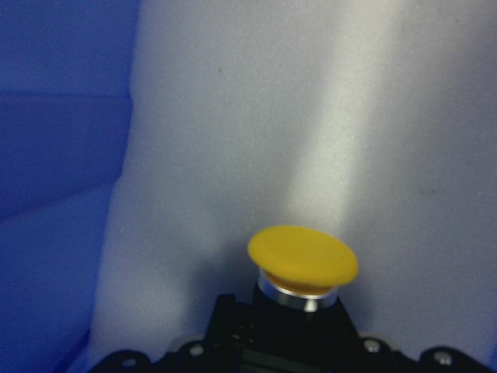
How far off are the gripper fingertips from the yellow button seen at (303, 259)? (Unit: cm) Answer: 4.4 centimetres.
